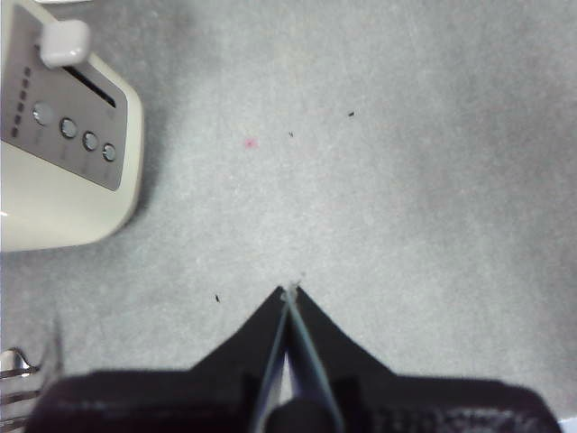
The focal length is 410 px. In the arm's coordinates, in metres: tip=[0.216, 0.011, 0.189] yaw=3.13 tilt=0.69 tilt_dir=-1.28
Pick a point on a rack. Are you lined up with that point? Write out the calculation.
Rack: at (19, 370)
Spot straight below the gripper: (349, 317)
Offset right in the image ~ -0.267 m
Offset up in the image ~ -0.045 m
Image right, in the arm's axes = (cos(yaw), sin(yaw)) = (cos(3.13), sin(3.13)) = (-1.000, 0.012)
Image up, in the arm's axes = (-sin(yaw), cos(yaw)) = (-0.012, -1.000)
Move = offset right * image right + offset up * image up = -0.267 * (-1.000, 0.012) + (-0.045) * (-0.012, -1.000) = (0.268, 0.042) m
Goal = tip + move = (0.216, 0.011) + (0.268, 0.042) = (0.484, 0.053) m
Distance to move = sqrt(0.268**2 + 0.042**2) = 0.271 m
Lined up (within 0.02 m)? 0.271 >= 0.02, so no
